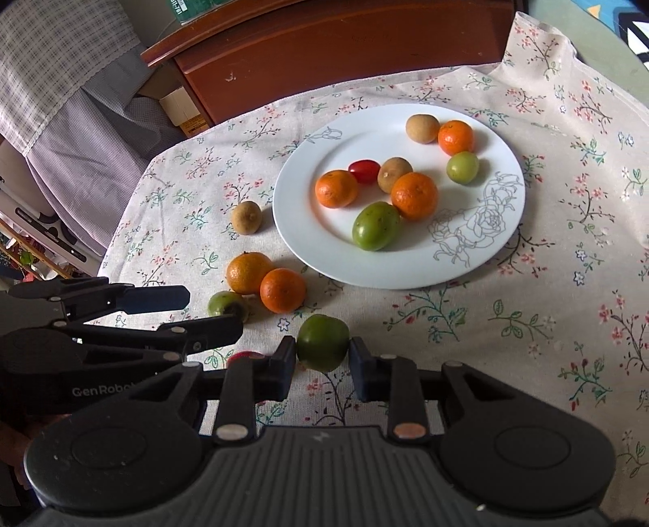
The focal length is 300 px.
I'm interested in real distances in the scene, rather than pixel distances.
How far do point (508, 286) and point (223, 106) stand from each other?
1.310 ft

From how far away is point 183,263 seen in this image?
0.27m

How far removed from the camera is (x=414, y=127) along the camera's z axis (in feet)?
0.76

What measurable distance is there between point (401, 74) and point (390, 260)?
26.8 cm

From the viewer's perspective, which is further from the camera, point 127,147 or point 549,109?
point 127,147

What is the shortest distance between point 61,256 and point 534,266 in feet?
3.30

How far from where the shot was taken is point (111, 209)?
0.55 meters

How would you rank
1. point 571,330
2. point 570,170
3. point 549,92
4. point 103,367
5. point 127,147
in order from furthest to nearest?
point 127,147 > point 549,92 > point 570,170 > point 571,330 > point 103,367

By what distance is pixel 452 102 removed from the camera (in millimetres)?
271

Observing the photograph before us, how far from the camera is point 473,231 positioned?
182 millimetres

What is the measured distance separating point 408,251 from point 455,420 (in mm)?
139

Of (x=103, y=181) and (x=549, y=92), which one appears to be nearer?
(x=549, y=92)

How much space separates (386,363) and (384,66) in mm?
354

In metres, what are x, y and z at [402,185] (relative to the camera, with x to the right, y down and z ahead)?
(0.055, -0.058, 0.191)

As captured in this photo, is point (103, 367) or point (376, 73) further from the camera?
point (376, 73)

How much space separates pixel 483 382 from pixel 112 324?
323mm

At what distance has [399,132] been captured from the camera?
0.26 metres

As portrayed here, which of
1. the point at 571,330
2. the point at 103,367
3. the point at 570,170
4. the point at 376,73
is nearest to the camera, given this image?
the point at 103,367

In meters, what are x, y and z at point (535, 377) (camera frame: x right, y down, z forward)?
(0.122, 0.059, 0.132)

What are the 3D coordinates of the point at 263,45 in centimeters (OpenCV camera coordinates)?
(-6.7, -27.1, 28.1)

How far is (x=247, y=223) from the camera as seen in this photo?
9.51 inches

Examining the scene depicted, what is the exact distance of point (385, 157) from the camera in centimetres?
24.8

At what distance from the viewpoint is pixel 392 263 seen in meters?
0.19
